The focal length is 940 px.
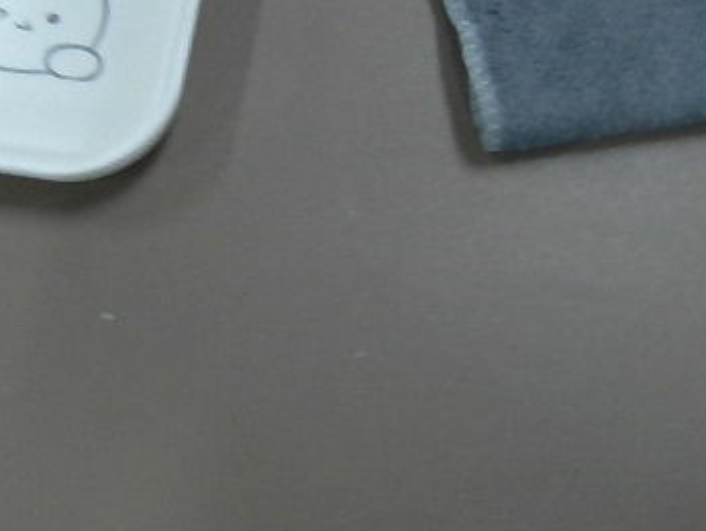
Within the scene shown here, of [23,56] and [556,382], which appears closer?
[556,382]

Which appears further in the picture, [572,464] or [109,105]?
[109,105]

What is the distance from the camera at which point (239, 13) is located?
301 mm

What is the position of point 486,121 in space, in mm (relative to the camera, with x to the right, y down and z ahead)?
(39, -42, 276)

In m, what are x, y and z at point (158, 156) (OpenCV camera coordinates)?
(-0.060, -0.034, 0.289)

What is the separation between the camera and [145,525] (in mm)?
263

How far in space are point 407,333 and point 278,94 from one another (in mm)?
85

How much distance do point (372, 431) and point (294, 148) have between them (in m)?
0.089

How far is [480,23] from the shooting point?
0.936 ft

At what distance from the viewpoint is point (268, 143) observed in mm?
290

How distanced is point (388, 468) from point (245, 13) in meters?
0.149

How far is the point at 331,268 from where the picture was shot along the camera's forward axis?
0.280m

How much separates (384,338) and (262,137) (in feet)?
0.238

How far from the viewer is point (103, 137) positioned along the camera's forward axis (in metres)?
0.287

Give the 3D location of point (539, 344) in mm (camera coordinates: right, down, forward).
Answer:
(53, 22, 273)

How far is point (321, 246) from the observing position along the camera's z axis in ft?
0.923

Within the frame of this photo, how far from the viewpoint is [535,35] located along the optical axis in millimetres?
285

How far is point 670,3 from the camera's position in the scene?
0.289m

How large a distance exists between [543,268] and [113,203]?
0.131 meters

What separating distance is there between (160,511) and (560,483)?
0.363ft
